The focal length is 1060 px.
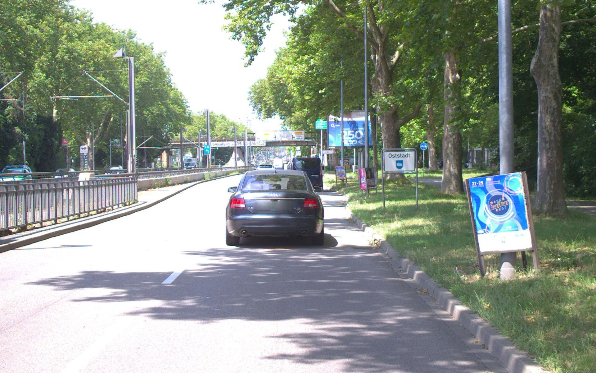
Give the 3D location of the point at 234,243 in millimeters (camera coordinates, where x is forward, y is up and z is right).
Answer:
(19591, -1107, -1138)

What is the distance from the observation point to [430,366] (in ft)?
26.0

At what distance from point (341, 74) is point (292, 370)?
64586 mm

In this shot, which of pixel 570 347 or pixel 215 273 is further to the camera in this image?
pixel 215 273

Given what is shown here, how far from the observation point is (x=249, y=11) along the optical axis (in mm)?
52770

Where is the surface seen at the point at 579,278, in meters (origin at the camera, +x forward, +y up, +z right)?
(10.89, -0.98, 2.91)

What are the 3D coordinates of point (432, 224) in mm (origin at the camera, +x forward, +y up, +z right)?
(20837, -814, 2682)

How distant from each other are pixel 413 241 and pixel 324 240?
240 cm

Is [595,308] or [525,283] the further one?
[525,283]

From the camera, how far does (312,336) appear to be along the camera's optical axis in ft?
30.0

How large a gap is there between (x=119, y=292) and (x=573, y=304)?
5267 mm

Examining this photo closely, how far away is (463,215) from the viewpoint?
76.6ft

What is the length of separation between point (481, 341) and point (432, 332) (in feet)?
1.91

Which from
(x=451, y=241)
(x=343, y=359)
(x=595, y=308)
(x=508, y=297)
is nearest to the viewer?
(x=343, y=359)

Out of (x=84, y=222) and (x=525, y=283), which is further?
(x=84, y=222)

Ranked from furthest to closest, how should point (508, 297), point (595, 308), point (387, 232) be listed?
point (387, 232) > point (508, 297) > point (595, 308)

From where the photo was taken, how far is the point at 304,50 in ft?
242

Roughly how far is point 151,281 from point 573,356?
7.02 metres

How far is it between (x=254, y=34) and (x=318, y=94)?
902 inches

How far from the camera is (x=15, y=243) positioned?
18055 millimetres

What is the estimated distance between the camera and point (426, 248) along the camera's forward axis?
50.6 feet

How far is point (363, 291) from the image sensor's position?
40.9 feet

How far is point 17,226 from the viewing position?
20.4m
